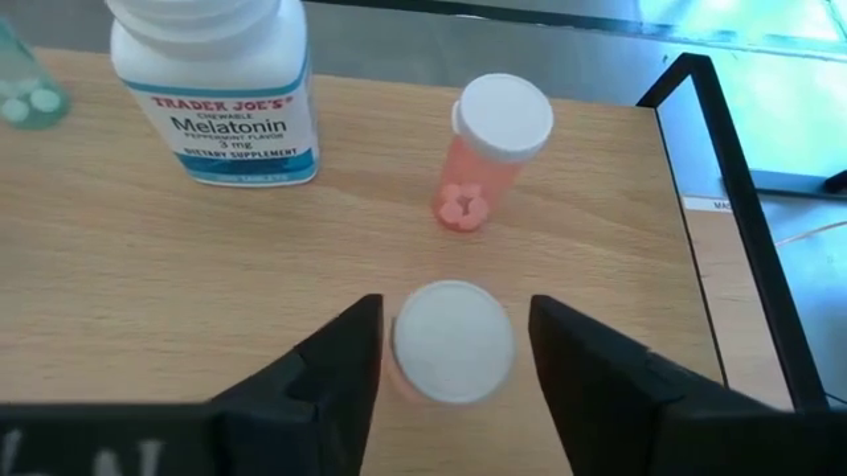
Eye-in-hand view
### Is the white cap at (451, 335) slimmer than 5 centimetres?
yes

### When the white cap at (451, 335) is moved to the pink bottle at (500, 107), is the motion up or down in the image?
up

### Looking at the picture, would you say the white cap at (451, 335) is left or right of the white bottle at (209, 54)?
right

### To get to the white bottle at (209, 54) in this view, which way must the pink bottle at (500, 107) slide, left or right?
left

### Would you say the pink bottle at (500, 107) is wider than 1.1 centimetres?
yes

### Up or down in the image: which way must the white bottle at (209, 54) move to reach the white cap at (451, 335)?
down

